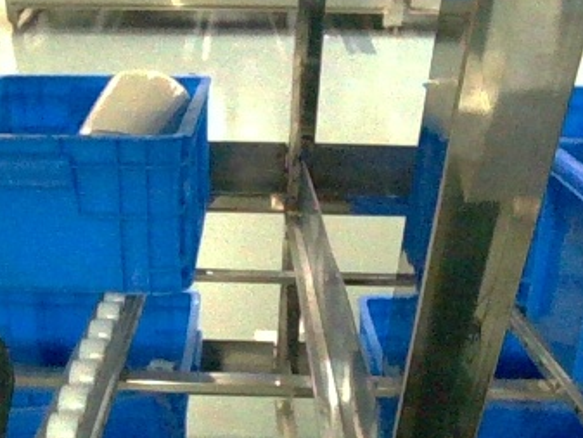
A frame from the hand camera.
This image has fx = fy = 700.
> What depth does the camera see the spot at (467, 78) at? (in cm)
23.0
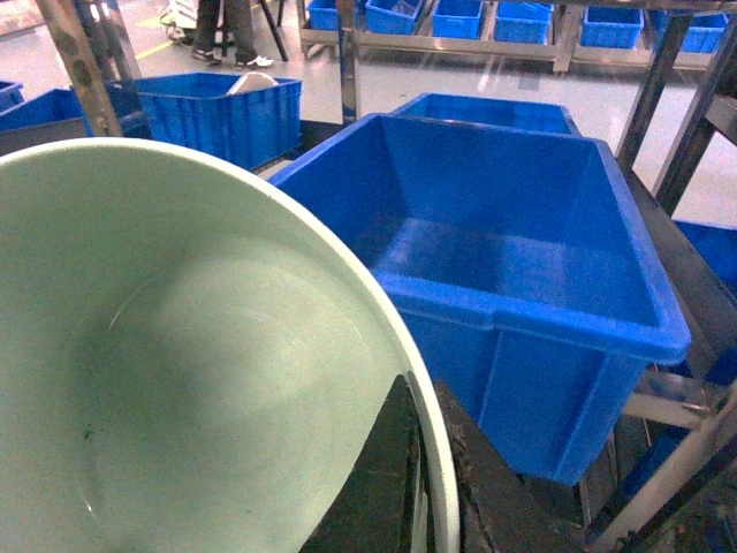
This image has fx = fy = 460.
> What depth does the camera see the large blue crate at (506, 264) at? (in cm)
67.6
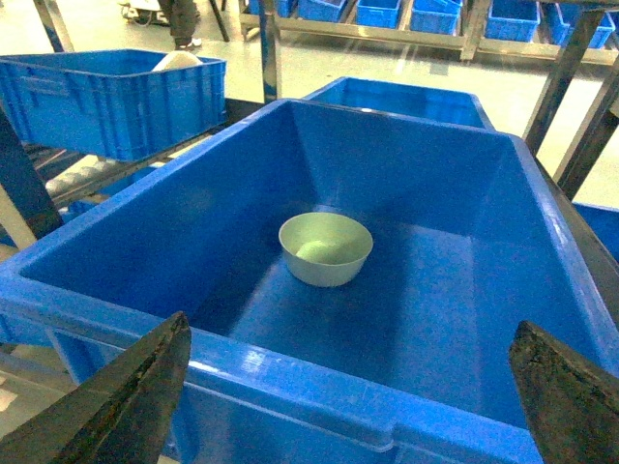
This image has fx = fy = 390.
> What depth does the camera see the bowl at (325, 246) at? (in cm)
55.0
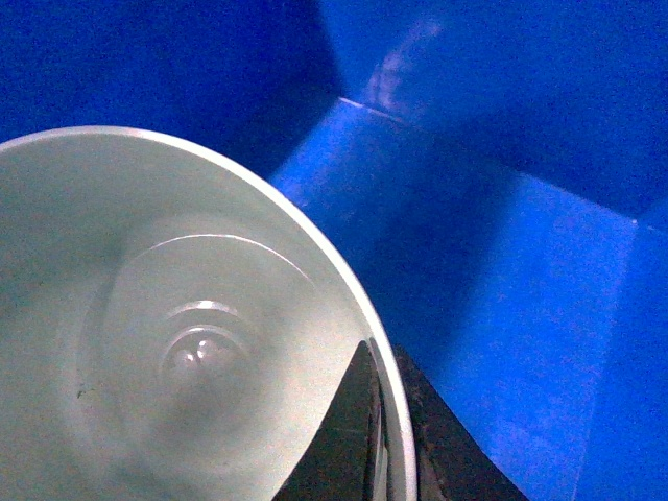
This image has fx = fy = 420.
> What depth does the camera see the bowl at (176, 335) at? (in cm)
12.2
